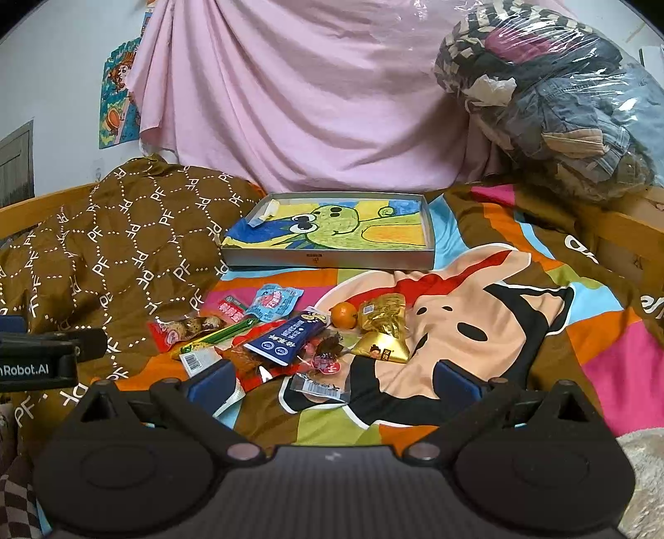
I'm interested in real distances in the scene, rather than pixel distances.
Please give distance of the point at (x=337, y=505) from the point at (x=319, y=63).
83 cm
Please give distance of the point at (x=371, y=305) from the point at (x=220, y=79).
67 cm
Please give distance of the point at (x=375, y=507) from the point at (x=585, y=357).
29 cm
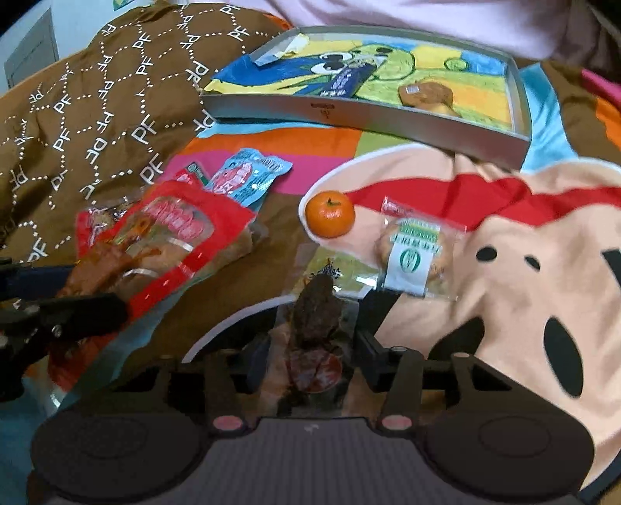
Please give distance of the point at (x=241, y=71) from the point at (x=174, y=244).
32 cm
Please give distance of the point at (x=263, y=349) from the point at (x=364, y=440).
7 cm
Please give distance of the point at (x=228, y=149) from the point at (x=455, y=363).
28 cm
